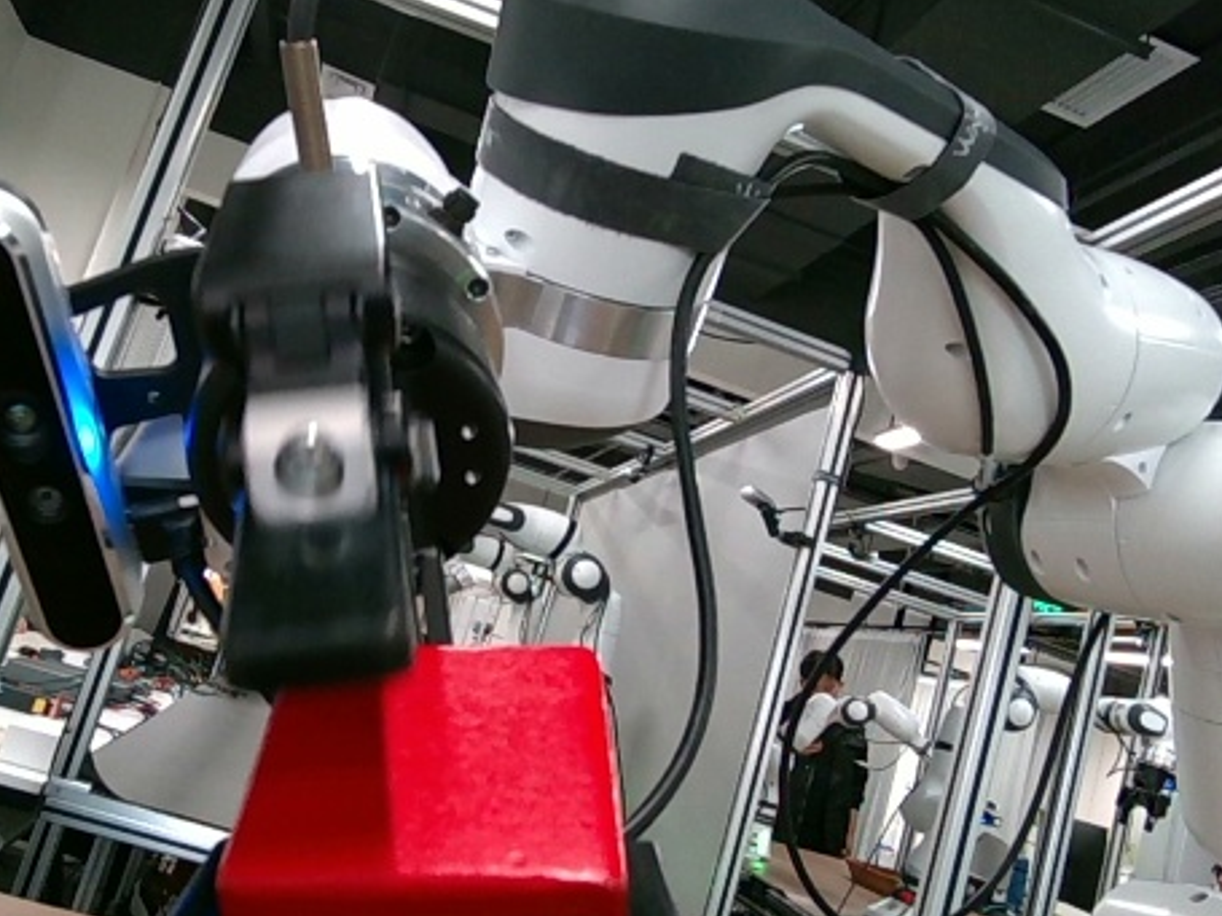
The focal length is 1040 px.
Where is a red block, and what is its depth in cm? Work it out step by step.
Pixel: (423, 885)
Edges: (218, 882), (624, 882)
Span in the image = 624 - 218 = 406 px
True span: about 5.0 cm
Depth = focal length * true span / span in the image = 1040 * 5.0 / 406 = 12.8 cm
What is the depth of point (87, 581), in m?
0.222
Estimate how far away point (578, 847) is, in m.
0.130
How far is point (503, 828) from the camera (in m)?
0.133
